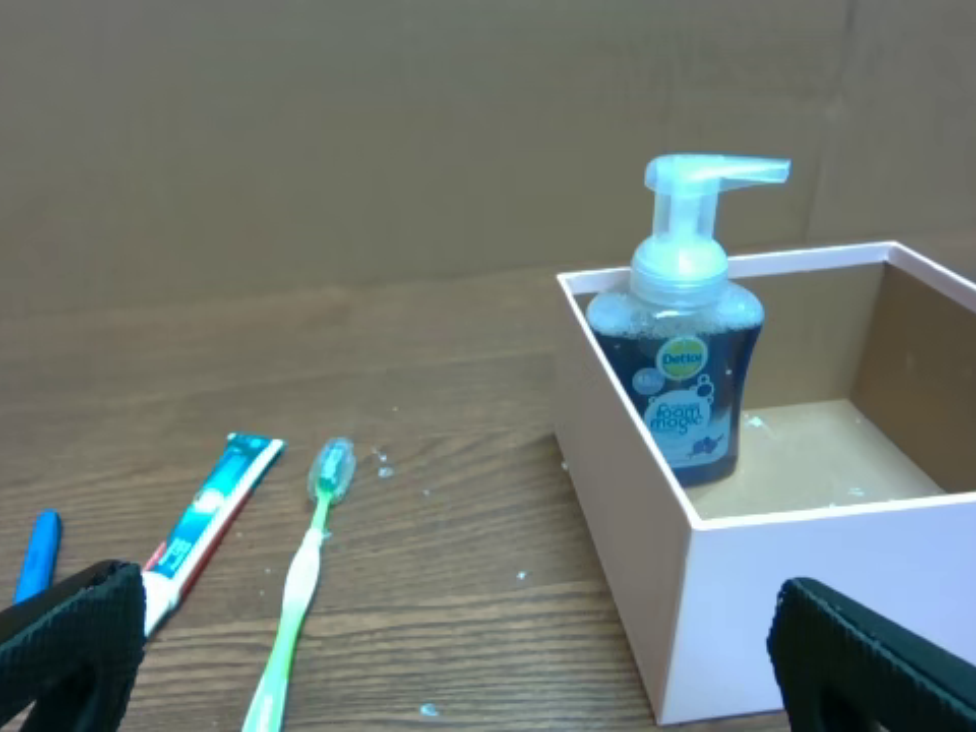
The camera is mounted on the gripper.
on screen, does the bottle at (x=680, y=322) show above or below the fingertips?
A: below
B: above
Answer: B
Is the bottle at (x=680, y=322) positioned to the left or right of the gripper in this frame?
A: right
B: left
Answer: A
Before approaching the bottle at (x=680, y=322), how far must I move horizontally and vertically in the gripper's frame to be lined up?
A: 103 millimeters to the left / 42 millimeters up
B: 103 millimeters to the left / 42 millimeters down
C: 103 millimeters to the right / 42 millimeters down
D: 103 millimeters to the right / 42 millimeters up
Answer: C
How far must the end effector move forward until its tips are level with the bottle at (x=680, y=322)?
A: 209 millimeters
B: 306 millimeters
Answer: A
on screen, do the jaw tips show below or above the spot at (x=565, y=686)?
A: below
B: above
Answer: B
